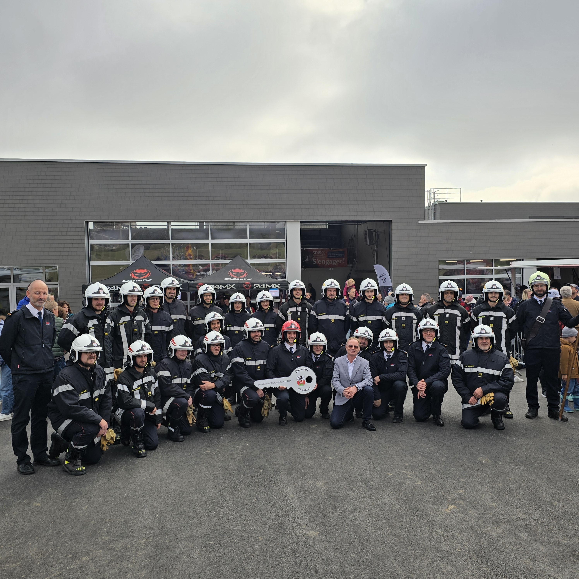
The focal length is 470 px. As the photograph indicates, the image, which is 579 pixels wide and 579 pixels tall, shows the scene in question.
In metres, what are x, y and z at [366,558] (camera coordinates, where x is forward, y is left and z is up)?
(3.47, -0.57, -2.00)

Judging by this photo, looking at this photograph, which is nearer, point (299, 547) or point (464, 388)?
point (299, 547)

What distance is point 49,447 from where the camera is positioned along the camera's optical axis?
20.5ft

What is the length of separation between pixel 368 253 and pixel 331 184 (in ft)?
17.6

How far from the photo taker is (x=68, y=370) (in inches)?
215

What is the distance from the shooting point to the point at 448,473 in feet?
16.7

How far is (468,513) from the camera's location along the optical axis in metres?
4.15

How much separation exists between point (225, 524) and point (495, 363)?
4702 mm

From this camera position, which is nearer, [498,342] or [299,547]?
[299,547]

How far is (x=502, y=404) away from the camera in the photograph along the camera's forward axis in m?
6.64

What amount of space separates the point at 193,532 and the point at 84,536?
3.00 feet

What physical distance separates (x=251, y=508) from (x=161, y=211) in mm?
15133

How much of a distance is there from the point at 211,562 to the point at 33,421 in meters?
3.25

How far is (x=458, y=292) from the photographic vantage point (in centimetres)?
812

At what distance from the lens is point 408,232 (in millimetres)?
19469

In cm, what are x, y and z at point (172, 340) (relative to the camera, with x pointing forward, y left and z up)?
(691, 174, -76)

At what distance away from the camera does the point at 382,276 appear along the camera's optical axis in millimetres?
14195

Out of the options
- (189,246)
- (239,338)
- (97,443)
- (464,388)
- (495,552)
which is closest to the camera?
(495,552)

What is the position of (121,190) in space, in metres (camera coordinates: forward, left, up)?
(17.69, 6.39, 3.75)

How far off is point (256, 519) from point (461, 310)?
5377 millimetres

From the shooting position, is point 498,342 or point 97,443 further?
point 498,342

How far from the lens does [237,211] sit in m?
18.3

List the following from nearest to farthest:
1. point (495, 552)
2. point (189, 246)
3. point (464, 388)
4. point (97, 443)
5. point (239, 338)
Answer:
point (495, 552) < point (97, 443) < point (464, 388) < point (239, 338) < point (189, 246)
